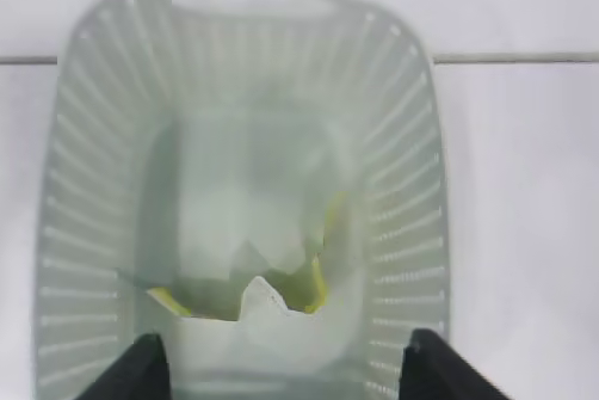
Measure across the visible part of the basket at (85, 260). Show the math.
Real size ≈ 15.9 cm
Edges: (37, 253), (448, 253)
Size in pixels = 448 - 37 = 411 px
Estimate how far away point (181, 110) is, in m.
0.310
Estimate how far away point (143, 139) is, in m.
0.305
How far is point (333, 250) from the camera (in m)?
0.306
